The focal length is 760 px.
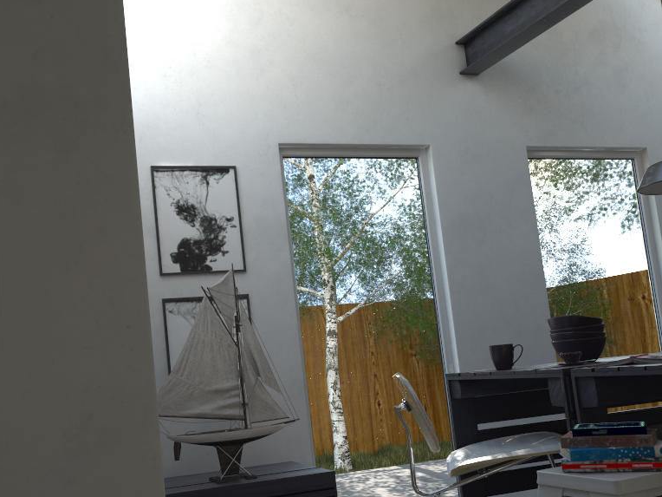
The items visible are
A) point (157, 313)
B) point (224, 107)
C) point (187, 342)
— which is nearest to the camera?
point (187, 342)

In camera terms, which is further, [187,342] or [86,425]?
[187,342]

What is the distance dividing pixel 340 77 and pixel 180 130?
1.04 meters

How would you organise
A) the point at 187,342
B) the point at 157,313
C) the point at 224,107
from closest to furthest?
the point at 187,342, the point at 157,313, the point at 224,107

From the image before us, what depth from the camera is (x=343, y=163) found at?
4523 mm

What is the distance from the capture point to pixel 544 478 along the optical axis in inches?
95.0

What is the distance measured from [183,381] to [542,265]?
254cm

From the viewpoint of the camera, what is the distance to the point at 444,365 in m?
4.53

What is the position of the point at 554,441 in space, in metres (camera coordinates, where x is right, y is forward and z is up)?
(0.88, 3.13, -0.77)

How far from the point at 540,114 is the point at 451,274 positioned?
1.28 meters

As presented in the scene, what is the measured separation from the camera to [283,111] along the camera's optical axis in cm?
431

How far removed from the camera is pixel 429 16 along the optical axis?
4856 millimetres

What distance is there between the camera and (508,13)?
4538mm

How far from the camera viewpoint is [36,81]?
1992 mm

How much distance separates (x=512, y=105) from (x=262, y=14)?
5.59 feet

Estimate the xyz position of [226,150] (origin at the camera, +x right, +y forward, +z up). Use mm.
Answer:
(-567, 4126, 534)

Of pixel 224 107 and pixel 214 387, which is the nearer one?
pixel 214 387

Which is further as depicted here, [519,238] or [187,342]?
[519,238]

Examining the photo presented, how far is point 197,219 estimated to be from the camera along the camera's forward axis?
3978 mm

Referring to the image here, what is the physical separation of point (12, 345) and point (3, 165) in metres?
0.47

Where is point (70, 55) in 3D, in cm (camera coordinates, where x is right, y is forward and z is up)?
(-71, 204, 53)

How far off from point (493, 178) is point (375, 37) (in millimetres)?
1112

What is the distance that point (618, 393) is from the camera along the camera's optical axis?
110 inches
